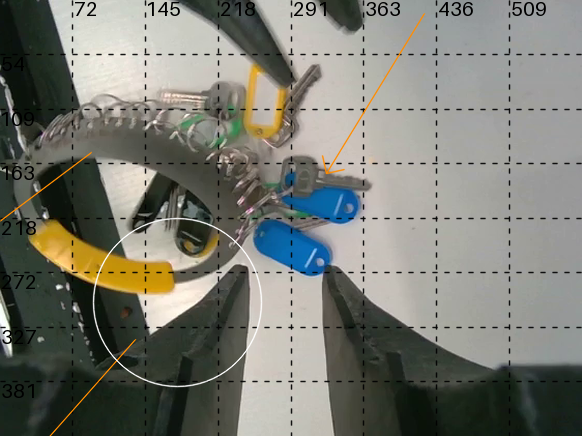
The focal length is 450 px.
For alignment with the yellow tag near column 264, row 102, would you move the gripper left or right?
left
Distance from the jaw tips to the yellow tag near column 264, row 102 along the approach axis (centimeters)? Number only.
13.9
